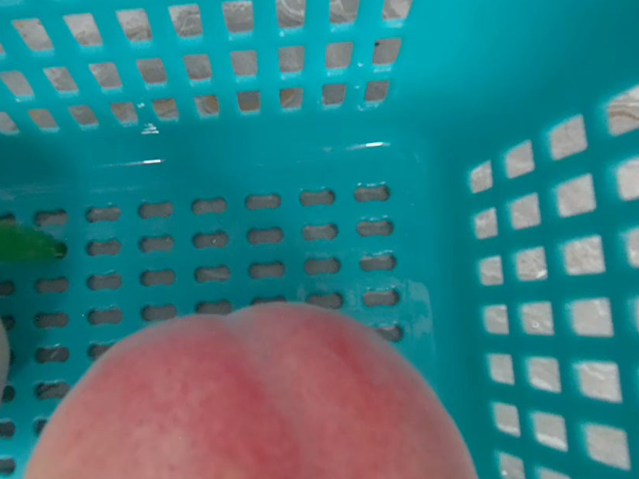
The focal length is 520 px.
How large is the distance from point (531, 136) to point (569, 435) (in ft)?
0.199

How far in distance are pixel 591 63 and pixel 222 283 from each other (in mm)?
93

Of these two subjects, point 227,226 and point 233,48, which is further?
point 227,226

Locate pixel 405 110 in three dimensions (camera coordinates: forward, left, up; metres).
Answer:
(0.142, -0.021, 0.031)

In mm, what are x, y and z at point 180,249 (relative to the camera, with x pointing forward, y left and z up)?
(139, 39, -3)

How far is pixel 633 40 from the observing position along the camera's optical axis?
0.095m

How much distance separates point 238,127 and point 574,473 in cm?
10.7

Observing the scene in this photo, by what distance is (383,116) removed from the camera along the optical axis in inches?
5.61

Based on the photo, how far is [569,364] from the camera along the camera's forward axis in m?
0.115

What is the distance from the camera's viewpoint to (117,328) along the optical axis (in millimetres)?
135

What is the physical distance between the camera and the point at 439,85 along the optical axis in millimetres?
134

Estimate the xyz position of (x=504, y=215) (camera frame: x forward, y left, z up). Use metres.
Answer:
(0.132, -0.043, 0.005)

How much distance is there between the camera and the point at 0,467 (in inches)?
5.10

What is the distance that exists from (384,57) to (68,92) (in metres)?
0.079

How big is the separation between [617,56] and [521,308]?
5.4 cm

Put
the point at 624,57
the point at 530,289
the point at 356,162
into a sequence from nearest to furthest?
the point at 624,57 < the point at 530,289 < the point at 356,162

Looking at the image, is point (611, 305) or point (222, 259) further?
point (222, 259)

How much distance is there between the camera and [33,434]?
130 millimetres

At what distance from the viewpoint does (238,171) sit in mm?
143

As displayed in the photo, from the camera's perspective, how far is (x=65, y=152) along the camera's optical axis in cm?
13.3

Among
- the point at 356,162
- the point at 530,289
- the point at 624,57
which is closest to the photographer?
the point at 624,57

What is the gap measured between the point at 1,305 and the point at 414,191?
0.385 ft

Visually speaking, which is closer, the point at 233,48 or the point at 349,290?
the point at 233,48
